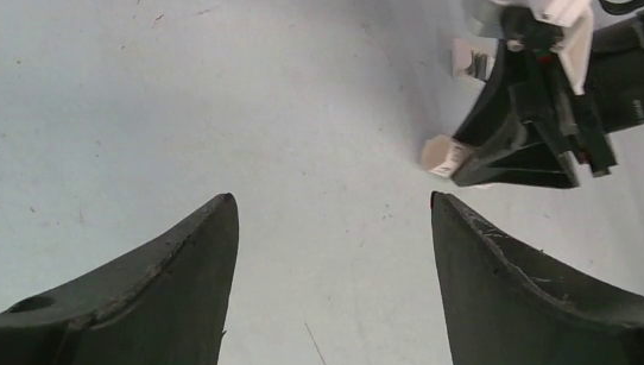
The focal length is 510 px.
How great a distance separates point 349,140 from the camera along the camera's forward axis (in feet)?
1.099

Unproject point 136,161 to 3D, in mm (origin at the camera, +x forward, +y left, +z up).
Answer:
(260, 94, 11)

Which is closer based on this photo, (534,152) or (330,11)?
(534,152)

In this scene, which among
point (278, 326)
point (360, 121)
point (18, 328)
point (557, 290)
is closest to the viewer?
point (18, 328)

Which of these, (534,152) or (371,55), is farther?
(371,55)

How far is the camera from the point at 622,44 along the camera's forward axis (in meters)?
0.249

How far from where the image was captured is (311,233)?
0.303 meters

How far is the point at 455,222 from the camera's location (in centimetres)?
11.9

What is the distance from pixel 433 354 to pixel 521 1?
0.221m

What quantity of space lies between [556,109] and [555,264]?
173 millimetres

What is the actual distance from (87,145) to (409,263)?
0.203 meters

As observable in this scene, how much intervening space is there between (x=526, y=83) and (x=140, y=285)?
219mm

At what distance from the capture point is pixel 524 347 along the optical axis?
7.7 cm

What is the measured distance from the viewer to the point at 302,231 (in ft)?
0.983

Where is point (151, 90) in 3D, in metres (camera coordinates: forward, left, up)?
(0.273, 0.091, 0.049)

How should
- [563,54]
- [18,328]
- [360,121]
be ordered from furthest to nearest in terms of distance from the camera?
[360,121]
[563,54]
[18,328]

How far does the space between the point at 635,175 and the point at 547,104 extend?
1.156ft

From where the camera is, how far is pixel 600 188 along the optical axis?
0.477 metres

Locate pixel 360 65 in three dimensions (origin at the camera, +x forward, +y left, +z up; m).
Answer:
(0.356, -0.028, 0.083)

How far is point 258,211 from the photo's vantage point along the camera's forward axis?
0.288 m

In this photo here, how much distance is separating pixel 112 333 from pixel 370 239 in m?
0.261

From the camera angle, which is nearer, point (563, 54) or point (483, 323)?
point (483, 323)

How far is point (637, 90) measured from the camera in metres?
0.247
